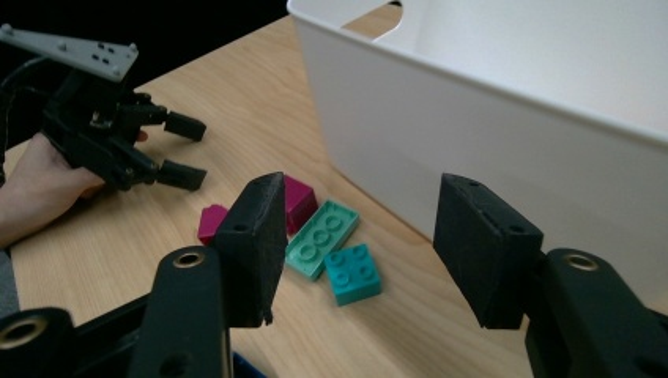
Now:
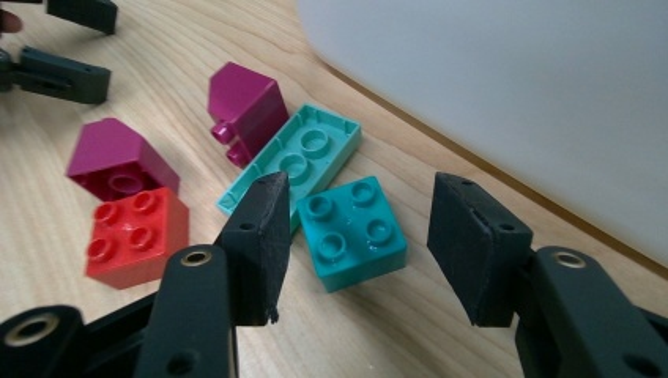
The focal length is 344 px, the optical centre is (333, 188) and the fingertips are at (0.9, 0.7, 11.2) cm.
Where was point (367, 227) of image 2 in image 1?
[360, 270]
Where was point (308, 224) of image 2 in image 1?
[329, 268]
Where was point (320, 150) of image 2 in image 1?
[336, 227]
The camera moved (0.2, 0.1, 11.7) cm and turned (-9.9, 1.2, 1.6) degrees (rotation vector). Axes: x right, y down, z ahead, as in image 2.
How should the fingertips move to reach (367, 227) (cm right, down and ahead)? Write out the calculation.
Match in image 1: (360, 270)
Lens distortion: small, but there's too little parallax to triangulate reliably
Estimated depth: about 11.5 cm
Right of the camera = (x - centre x) * depth / focal length = (367 - 333) * 11.5 / 344 = 1.1 cm
Down from the camera = (y - centre y) * depth / focal length = (227 - 188) * 11.5 / 344 = 1.3 cm
Offset = (right, down, depth) - fingertips = (1.1, 1.3, 11.5) - (0.9, 0.7, 11.2) = (0.2, 0.6, 0.3) cm
If I closed now, would that point be between the fingertips? yes
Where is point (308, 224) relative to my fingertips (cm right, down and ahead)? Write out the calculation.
Match in image 1: (329, 268)
Lens distortion: small, but there's too little parallax to triangulate reliably
Estimated depth: about 12.2 cm
Right of the camera = (x - centre x) * depth / focal length = (308 - 333) * 12.2 / 344 = -0.9 cm
Down from the camera = (y - centre y) * depth / focal length = (224 - 188) * 12.2 / 344 = 1.3 cm
Offset = (right, down, depth) - fingertips = (-0.9, 1.3, 12.2) - (0.9, 0.7, 11.2) = (-1.8, 0.6, 1.0) cm
If I closed now, would that point be between the fingertips? maybe
